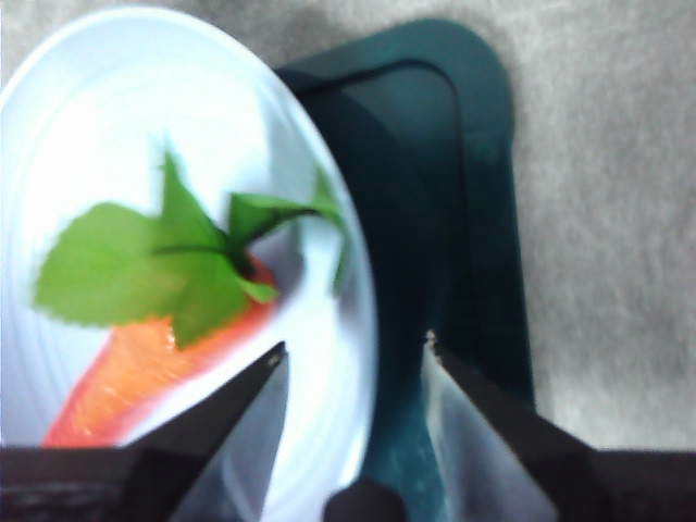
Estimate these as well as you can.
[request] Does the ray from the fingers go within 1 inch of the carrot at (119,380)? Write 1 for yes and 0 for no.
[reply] 0
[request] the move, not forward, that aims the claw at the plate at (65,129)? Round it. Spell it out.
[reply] Left four inches, then up two inches.
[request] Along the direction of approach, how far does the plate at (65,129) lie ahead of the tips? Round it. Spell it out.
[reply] Four inches.
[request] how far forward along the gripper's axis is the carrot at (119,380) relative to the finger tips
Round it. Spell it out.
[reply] One inch.
